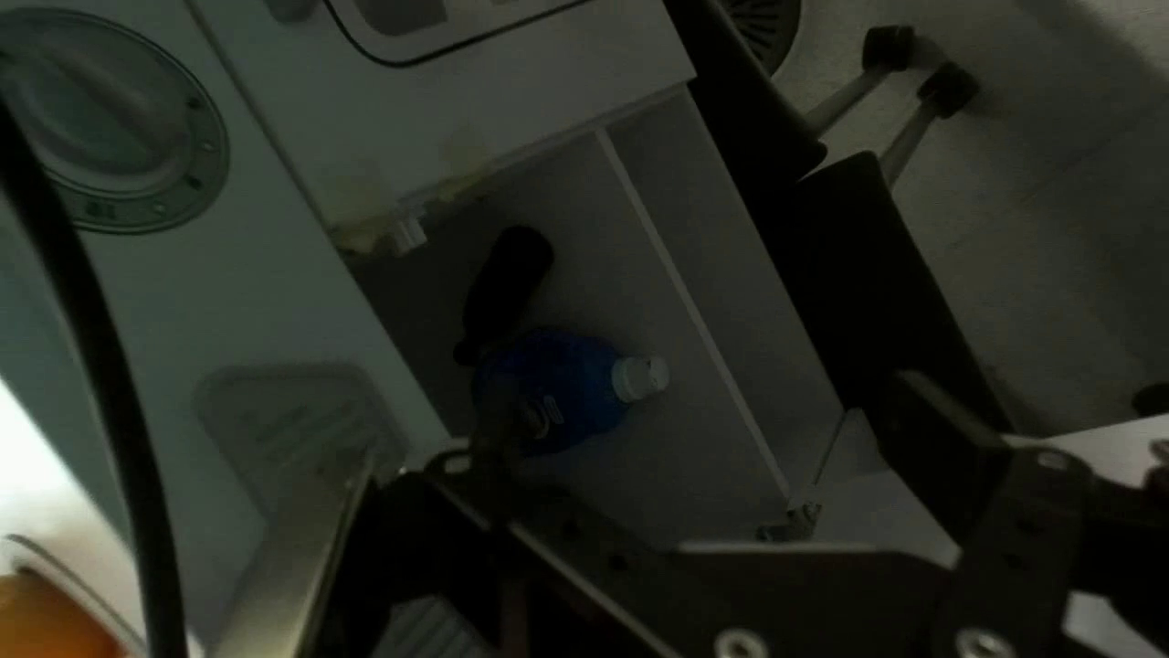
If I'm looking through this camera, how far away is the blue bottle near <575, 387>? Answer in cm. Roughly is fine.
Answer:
Looks like 39 cm.
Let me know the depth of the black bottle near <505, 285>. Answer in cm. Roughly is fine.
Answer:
That's 41 cm.
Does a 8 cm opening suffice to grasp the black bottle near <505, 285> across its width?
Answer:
yes
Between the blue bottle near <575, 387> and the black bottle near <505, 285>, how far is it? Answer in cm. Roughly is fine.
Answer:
They're about 8 cm apart.
